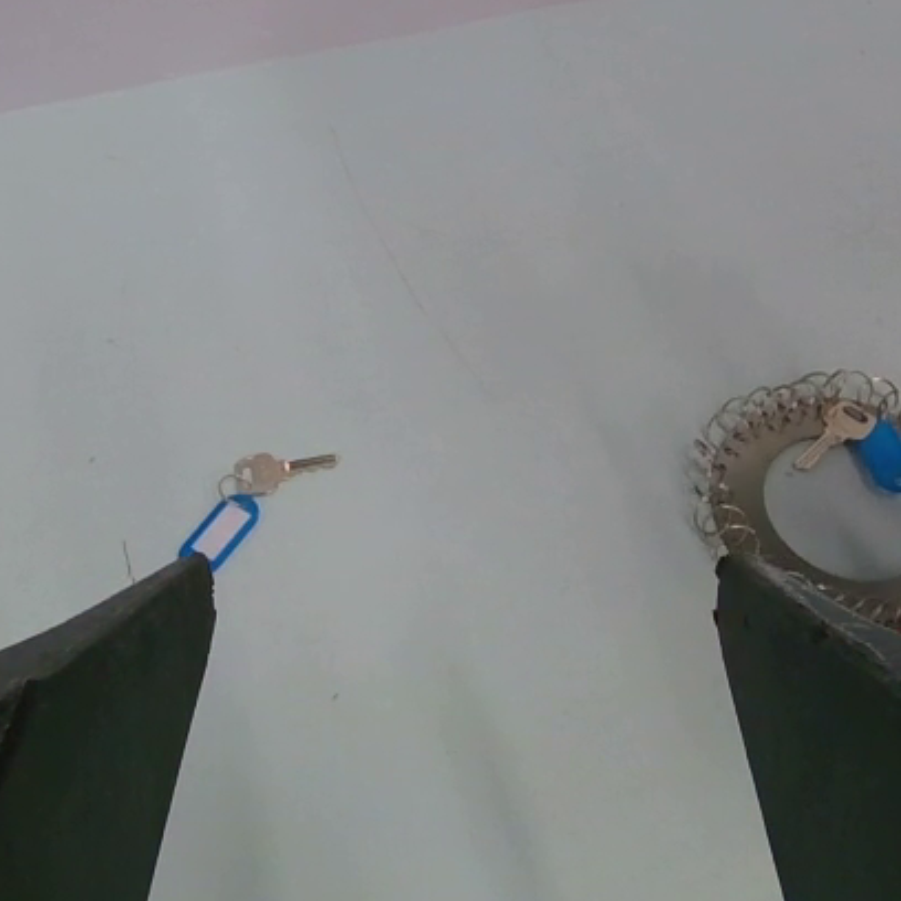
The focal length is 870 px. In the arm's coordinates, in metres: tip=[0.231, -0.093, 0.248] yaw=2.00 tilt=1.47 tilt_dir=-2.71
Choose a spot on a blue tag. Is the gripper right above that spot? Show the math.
Blue tag: pixel (230, 522)
Spot straight below the gripper: (460, 845)
Gap right in the image: about -0.115 m
Gap up in the image: about 0.150 m
Image right, in the arm's axes = (cos(yaw), sin(yaw)) = (cos(2.00), sin(2.00)) = (-0.416, 0.909)
Image up, in the arm's axes = (-sin(yaw), cos(yaw)) = (-0.909, -0.416)
Move = gap right * image right + gap up * image up = -0.115 * (-0.416, 0.909) + 0.150 * (-0.909, -0.416) = (-0.089, -0.167) m
Target = tip + move = (0.231, -0.093) + (-0.089, -0.167) = (0.142, -0.260) m
Length of the move = sqrt((-0.089)^2 + (-0.167)^2) = 0.189 m
Lined up (within 0.02 m)? 0.189 >= 0.02, so no
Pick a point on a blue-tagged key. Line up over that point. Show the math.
Blue-tagged key: pixel (893, 469)
Spot straight below the gripper: (460, 845)
Gap right in the image: about 0.224 m
Gap up in the image: about 0.181 m
Image right, in the arm's axes = (cos(yaw), sin(yaw)) = (cos(2.00), sin(2.00)) = (-0.416, 0.909)
Image up, in the arm's axes = (-sin(yaw), cos(yaw)) = (-0.909, -0.416)
Move = gap right * image right + gap up * image up = 0.224 * (-0.416, 0.909) + 0.181 * (-0.909, -0.416) = (-0.258, 0.128) m
Target = tip + move = (0.231, -0.093) + (-0.258, 0.128) = (-0.027, 0.035) m
Length of the move = sqrt((-0.258)^2 + 0.128^2) = 0.288 m
Lined up before moving (within 0.02 m)? 0.288 >= 0.02, so no
